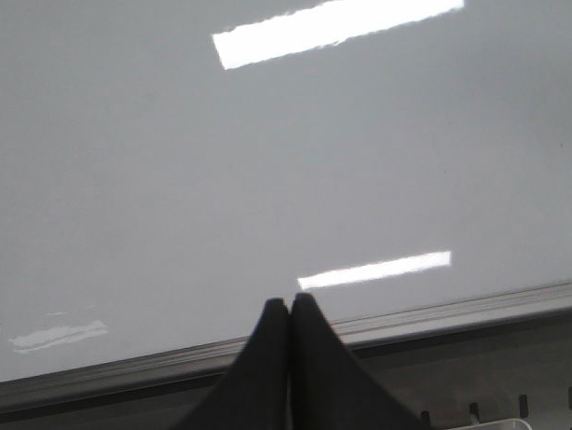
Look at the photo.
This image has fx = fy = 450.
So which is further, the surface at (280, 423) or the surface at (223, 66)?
the surface at (223, 66)

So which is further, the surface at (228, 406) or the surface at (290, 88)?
the surface at (290, 88)

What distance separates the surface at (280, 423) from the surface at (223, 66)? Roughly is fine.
0.34 metres

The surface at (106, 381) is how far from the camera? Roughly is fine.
0.33 metres

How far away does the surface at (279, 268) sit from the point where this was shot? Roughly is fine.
0.34 metres

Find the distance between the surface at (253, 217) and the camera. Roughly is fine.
0.34 metres

